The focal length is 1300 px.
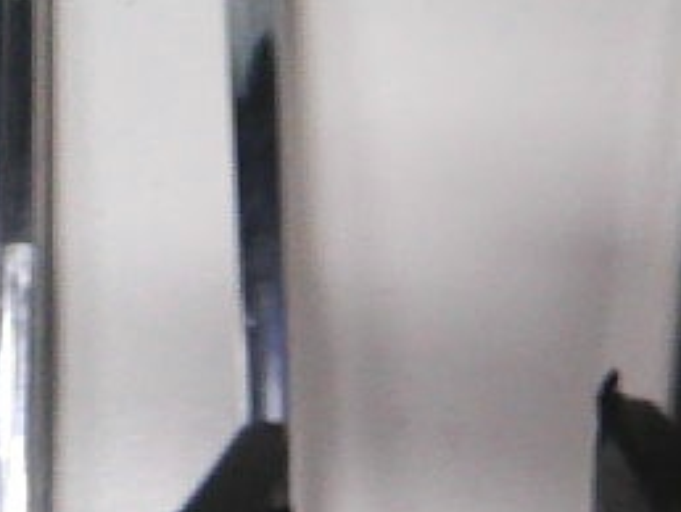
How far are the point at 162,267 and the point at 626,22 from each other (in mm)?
75

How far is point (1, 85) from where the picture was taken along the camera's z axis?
0.191 metres

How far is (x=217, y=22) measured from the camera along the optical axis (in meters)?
0.188

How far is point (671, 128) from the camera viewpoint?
174mm

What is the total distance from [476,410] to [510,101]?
4.4 centimetres

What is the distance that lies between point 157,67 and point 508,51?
51 mm

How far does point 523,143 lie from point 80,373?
0.073 metres

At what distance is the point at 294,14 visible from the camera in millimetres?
186

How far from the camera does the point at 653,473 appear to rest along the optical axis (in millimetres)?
98

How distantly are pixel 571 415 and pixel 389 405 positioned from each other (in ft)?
0.084

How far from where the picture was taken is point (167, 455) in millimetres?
193

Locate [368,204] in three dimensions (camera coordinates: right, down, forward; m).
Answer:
(0.004, -0.007, 0.186)

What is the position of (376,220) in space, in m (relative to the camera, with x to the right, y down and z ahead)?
(0.005, -0.005, 0.186)

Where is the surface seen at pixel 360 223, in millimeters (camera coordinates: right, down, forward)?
(3, -5, 186)

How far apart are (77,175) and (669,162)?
85mm

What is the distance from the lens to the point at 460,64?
7.18 inches

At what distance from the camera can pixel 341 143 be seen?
0.186 m

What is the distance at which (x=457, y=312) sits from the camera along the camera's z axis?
7.27 inches
